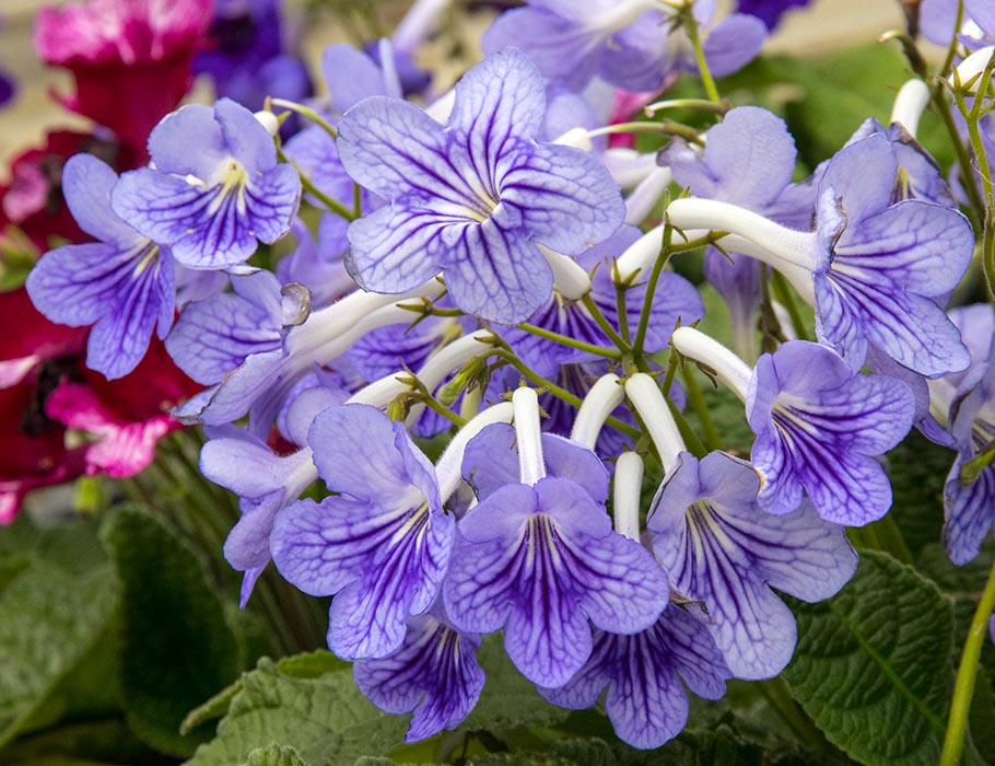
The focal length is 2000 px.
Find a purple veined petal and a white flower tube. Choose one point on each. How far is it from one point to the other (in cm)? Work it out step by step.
Purple veined petal: at (744, 558), depth: about 33.2 cm
White flower tube: at (528, 436), depth: about 32.2 cm
Gap across the image: about 4.1 cm
Depth gap = 33.2 - 32.2 = 1.0 cm
Distance = sqrt(gap across the image^2 + depth gap^2) = sqrt(4.1^2 + 1.0^2) = 4.2 cm
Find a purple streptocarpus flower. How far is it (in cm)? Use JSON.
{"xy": [863, 260], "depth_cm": 33.4}
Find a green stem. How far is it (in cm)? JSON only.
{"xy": [559, 391], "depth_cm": 34.0}
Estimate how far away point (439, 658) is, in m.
0.348
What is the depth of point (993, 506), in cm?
36.8
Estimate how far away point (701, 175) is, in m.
0.360
